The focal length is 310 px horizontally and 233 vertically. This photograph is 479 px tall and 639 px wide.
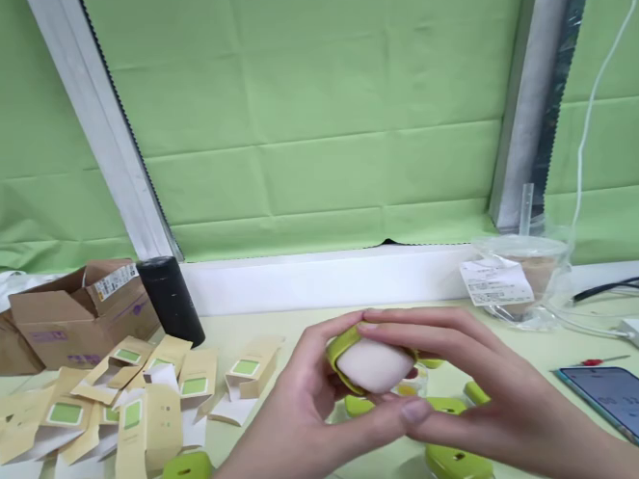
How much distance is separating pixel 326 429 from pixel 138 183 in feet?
2.053

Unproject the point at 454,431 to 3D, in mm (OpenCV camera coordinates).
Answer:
(65, 126, 156)

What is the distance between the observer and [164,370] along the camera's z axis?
14.85 inches

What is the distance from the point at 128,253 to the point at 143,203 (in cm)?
20.7

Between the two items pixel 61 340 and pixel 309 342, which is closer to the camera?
pixel 309 342

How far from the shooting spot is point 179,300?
1.606 ft

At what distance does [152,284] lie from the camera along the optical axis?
18.23 inches

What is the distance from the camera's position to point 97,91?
0.507 m

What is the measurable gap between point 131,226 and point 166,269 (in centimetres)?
23.6

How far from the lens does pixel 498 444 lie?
0.154 m

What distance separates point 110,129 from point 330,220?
485 millimetres

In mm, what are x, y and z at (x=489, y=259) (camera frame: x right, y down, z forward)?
(254, 43, 512)

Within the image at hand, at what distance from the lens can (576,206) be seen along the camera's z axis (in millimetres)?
608

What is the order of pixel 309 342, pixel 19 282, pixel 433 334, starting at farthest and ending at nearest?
pixel 19 282 → pixel 309 342 → pixel 433 334

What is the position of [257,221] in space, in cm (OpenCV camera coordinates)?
(-14.1, -5.2, 67.4)

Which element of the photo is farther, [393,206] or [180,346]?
[393,206]

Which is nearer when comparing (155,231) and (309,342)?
(309,342)

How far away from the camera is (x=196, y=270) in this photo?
1.989ft

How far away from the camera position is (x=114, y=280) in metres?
0.483

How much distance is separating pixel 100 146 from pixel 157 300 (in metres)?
0.401

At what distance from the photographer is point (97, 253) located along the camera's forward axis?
2.270ft

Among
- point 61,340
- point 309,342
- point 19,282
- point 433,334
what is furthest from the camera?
point 19,282

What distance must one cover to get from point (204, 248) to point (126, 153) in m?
0.298
